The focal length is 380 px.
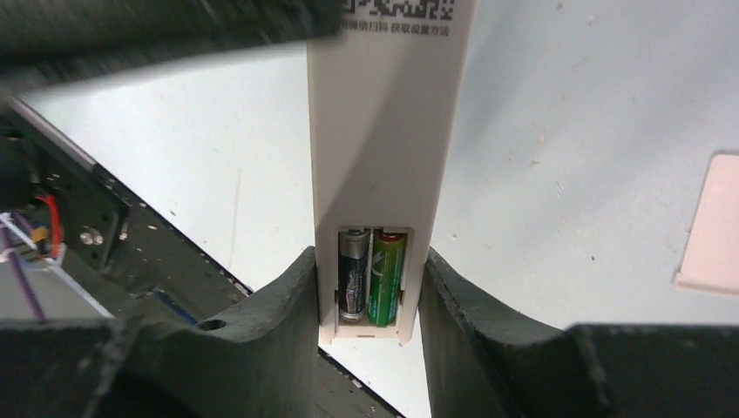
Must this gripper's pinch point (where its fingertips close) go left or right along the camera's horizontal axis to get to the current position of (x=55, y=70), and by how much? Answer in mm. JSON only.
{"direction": "left", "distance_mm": 49}

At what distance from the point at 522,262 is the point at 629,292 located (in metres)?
0.050

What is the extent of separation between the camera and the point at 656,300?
0.176m

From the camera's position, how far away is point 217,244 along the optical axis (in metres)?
0.261

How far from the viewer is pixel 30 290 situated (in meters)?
0.342

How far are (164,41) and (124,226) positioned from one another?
10.79 inches

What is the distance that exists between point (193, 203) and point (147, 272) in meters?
0.080

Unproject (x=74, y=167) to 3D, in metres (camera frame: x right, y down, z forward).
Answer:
(-0.225, -0.032, 0.280)

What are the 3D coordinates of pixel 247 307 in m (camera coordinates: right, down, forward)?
(-0.027, 0.021, 0.082)

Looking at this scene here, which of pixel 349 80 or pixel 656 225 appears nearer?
pixel 349 80

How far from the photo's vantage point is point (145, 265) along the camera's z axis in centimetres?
28.9

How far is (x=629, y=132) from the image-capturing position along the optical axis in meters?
0.162

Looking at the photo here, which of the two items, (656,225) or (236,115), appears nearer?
(656,225)

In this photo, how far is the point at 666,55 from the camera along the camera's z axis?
150mm

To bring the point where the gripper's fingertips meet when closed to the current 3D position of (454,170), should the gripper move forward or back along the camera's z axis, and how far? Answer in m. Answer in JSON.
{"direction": "forward", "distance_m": 0.042}

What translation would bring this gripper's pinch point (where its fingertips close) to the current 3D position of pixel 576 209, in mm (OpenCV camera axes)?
(98, -18, 28)

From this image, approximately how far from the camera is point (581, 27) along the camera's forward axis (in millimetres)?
157

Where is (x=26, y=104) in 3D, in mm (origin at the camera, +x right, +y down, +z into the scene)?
(-270, -83, 289)

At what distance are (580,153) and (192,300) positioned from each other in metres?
0.275

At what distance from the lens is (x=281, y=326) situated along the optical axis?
0.072 meters

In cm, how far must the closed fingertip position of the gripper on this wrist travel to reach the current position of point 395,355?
11.5

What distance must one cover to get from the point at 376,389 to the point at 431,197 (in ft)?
0.631

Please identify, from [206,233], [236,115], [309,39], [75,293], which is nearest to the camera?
[309,39]

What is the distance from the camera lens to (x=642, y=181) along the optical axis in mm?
165

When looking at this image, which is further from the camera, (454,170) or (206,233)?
(206,233)

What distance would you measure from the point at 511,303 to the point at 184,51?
190mm

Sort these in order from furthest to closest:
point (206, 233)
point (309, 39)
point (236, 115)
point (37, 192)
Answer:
1. point (37, 192)
2. point (206, 233)
3. point (236, 115)
4. point (309, 39)
